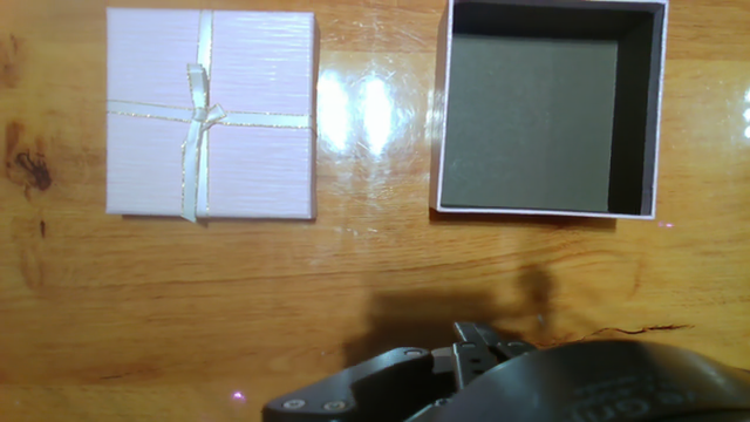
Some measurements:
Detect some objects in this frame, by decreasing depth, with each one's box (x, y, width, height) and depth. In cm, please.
- open empty box: [431, 0, 237, 219], 42.1 cm
- white gift box lid: [107, 8, 211, 211], 38.7 cm

